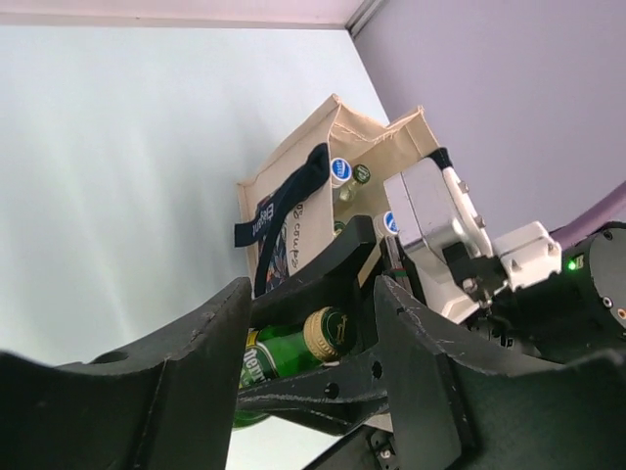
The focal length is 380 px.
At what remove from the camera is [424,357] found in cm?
8.4

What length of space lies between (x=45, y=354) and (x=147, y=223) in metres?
0.190

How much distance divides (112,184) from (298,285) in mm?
382

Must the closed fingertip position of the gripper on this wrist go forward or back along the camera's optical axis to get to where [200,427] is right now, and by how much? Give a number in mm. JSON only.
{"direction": "back", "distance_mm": 63}

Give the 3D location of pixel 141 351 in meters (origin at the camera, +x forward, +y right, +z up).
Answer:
(0.079, -0.036, -0.023)

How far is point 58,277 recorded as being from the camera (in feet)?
1.460

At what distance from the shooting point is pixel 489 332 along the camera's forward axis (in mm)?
220

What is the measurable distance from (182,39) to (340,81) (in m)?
0.314

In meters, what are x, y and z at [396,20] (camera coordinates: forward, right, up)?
(0.816, 0.172, 0.468)

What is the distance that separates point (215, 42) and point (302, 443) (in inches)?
25.74

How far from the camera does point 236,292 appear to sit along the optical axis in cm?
12.6

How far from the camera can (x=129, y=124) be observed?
536 millimetres

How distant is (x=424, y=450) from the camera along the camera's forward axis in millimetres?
85

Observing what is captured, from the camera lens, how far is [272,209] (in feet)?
1.553

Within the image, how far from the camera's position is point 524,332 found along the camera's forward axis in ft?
0.682

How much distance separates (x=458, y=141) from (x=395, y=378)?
76.4 centimetres

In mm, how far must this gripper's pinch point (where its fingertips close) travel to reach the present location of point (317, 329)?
76

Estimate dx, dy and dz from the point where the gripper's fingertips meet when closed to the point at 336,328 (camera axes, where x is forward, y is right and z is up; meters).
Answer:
(0.071, 0.014, -0.034)

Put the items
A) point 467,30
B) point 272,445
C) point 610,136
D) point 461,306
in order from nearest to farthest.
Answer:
1. point 461,306
2. point 272,445
3. point 610,136
4. point 467,30

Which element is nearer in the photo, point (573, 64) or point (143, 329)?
point (143, 329)

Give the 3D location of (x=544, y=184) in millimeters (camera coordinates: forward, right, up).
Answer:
(687, 413, 97)

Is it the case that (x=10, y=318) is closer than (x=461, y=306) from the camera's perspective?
No

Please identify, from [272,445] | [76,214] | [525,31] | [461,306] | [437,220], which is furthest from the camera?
[525,31]

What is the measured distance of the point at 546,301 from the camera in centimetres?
19.0

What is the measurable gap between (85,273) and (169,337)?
44.7cm

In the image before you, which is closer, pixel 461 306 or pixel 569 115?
pixel 461 306

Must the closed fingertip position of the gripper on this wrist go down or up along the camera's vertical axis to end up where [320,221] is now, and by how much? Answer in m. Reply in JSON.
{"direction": "up", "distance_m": 0.033}
